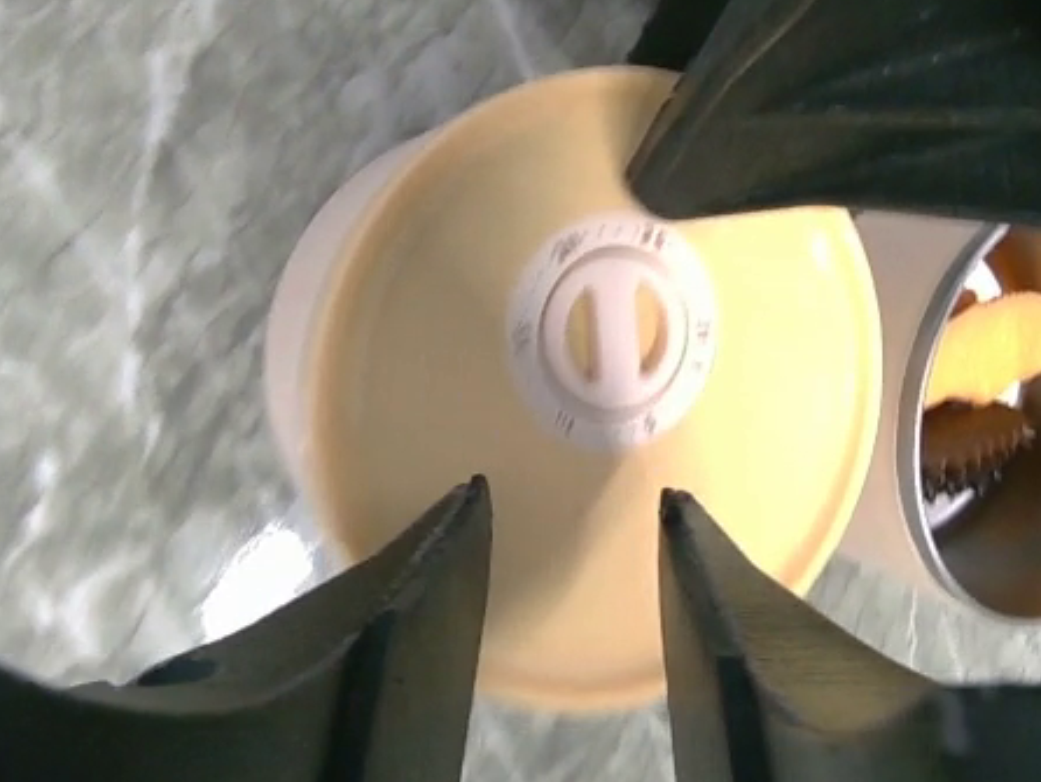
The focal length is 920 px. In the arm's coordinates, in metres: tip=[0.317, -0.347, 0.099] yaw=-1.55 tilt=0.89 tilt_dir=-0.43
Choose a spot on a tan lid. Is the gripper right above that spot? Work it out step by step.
Tan lid: pixel (556, 344)
Spot straight below the gripper: (540, 491)
Gap right in the image ≈ 0.003 m
Gap up in the image ≈ 0.026 m
Image right, in the arm's axes = (cos(yaw), sin(yaw)) = (cos(-1.55), sin(-1.55)) = (0.021, -1.000)
Image up, in the arm's axes = (-sin(yaw), cos(yaw)) = (1.000, 0.021)
Move = gap right × image right + gap up × image up = 0.003 × (0.021, -1.000) + 0.026 × (1.000, 0.021) = (0.026, -0.002) m
Goal = tip + move = (0.317, -0.347) + (0.026, -0.002) = (0.343, -0.349) m
Distance to move = √(0.026² + (-0.002)²) = 0.026 m
Lined up (within 0.02 m)? 0.026 ≥ 0.02, so no
